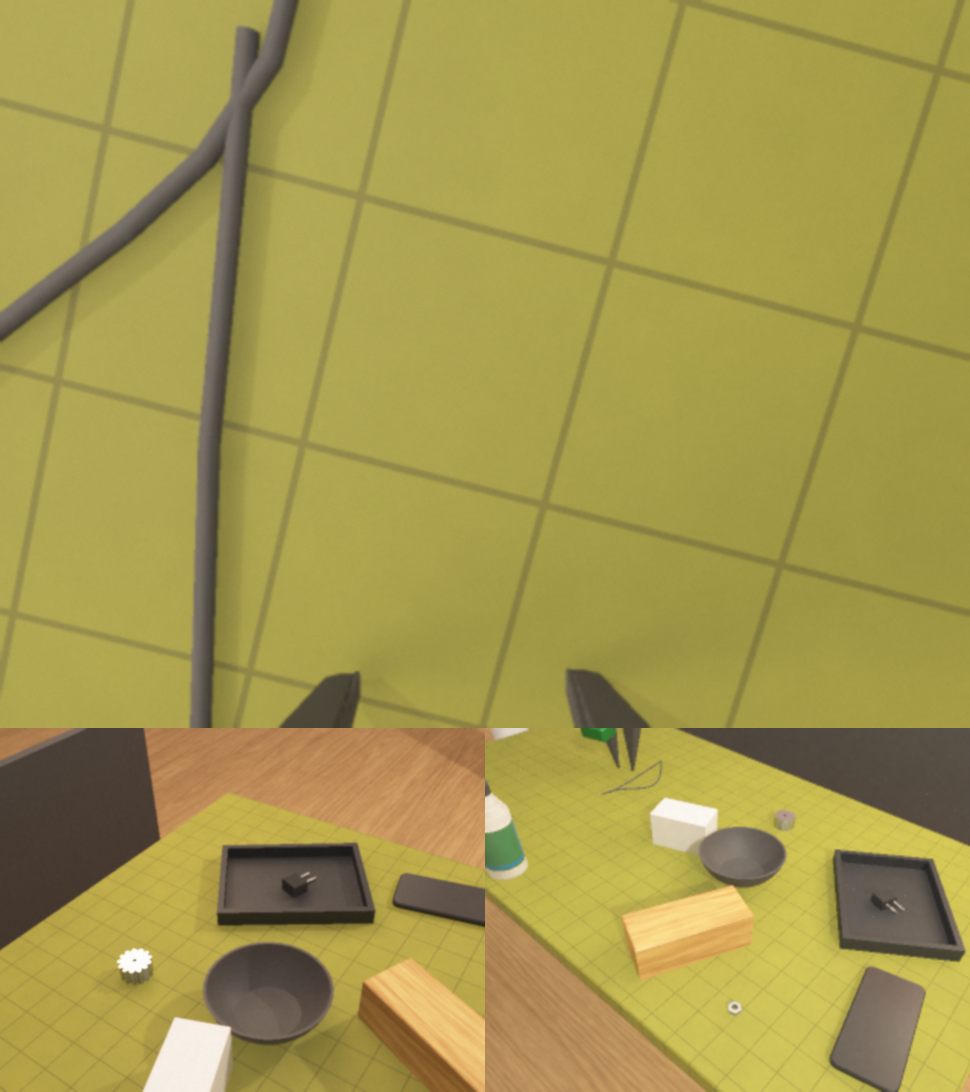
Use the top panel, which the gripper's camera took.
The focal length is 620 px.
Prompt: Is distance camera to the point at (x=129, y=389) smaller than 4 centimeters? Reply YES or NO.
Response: NO.

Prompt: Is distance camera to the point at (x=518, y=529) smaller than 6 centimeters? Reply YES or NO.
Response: NO.

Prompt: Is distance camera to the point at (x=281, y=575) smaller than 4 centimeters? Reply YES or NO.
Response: NO.

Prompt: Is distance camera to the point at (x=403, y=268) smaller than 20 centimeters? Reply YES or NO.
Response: YES.

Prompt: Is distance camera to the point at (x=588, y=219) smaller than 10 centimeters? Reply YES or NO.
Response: YES.

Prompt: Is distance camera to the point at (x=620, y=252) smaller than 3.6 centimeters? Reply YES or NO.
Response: NO.

